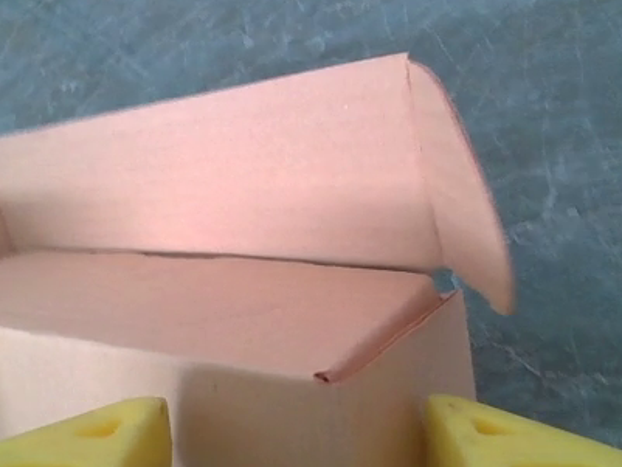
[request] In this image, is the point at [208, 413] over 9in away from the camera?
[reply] No
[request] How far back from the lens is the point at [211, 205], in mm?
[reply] Around 139mm.
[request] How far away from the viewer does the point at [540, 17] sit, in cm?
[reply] It's about 22.0cm away.
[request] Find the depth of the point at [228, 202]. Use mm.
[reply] Looks like 136mm.
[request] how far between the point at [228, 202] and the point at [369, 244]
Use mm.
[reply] Close to 35mm.
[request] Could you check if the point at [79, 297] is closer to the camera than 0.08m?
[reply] No
